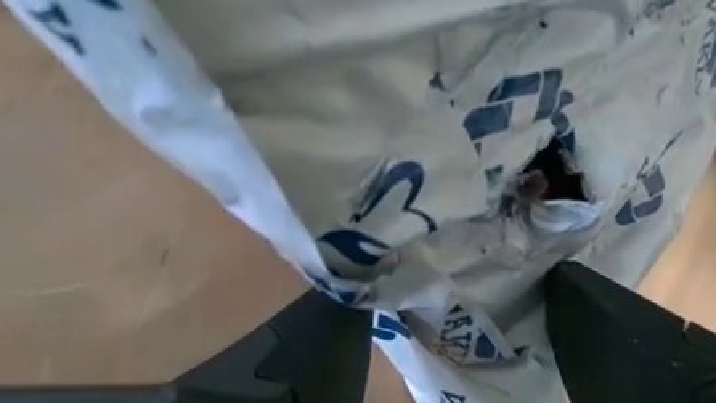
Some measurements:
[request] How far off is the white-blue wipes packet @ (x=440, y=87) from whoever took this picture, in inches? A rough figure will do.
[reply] The white-blue wipes packet @ (x=440, y=87) sits about 3 in away.
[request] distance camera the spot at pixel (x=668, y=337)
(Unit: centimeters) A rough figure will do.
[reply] Roughly 7 cm.
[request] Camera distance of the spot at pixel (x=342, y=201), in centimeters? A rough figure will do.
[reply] About 8 cm.
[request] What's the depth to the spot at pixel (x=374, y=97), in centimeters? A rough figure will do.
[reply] Estimated at 8 cm.
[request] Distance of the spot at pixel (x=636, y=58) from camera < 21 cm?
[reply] Yes
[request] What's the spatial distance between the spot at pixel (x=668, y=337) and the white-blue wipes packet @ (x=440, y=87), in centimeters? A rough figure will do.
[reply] They're about 5 cm apart.
